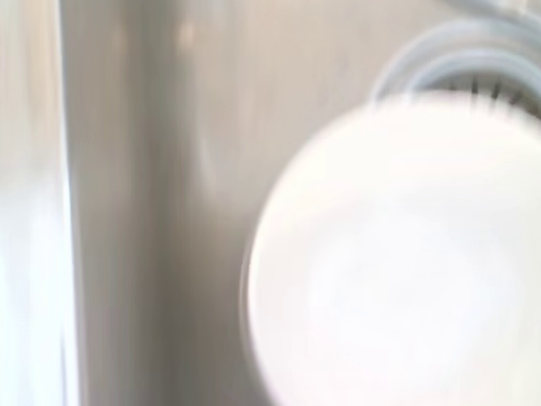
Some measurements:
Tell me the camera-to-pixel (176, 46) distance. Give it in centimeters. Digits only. 42.4
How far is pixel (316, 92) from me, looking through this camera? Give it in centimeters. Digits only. 43.0
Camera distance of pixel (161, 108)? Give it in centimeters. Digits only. 41.4
